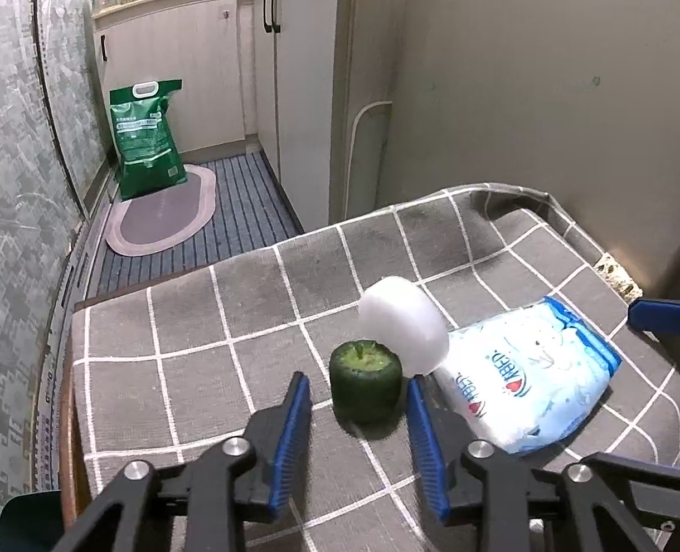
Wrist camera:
Question: need distance the dark green pepper stub seen at column 365, row 386 to the blue-and-white tissue pack seen at column 527, row 372
[centimeters]
Answer: I'd say 6.1 cm.

Question: does the dark green pepper stub seen at column 365, row 386 exceed 20 cm in distance from the camera
Answer: No.

Question: How far from the camera would you say the white cup seen at column 404, row 328 is? [centimeters]
Answer: 11.1 cm, roughly.

Question: Q: distance between the white cup seen at column 404, row 328 and the green sack seen at column 148, row 138? [centimeters]
Answer: Somewhere around 125.0 cm.

Question: Checking: how far is the grey checked tablecloth seen at column 181, row 384 from the oval mat seen at column 165, row 216? [centimeters]
Answer: Roughly 103.7 cm in a straight line.

Question: The grey checked tablecloth seen at column 181, row 384 and the fridge seen at column 555, row 94: which one is nearer to the camera?
Answer: The grey checked tablecloth, by the look of it.

Question: How far back from the lens is the blue-and-white tissue pack seen at column 527, row 372? [centimeters]
Answer: Its depth is about 10.9 cm.

Question: How far is the surface at column 175, row 371 from me, looking through this camera? [centimeters]
Answer: 12.5 cm, roughly.

